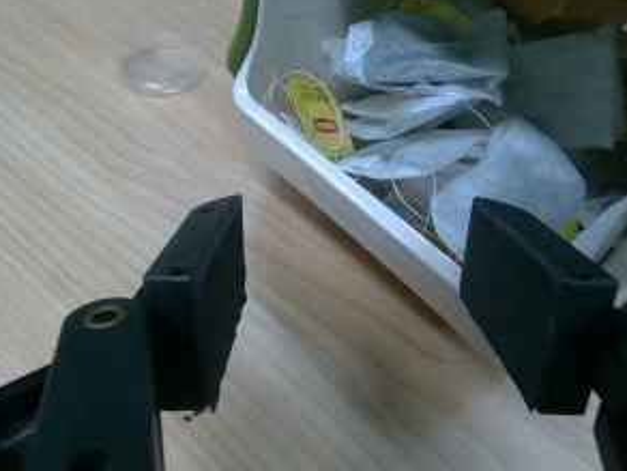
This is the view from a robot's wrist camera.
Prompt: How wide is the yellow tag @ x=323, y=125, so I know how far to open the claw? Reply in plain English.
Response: roughly 0.014 m

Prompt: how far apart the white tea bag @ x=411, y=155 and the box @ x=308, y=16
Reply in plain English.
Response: That's roughly 0.064 m.

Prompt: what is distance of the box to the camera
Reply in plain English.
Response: It's roughly 0.171 m from the lens.

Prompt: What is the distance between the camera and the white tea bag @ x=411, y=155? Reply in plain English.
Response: Looks like 0.160 m.

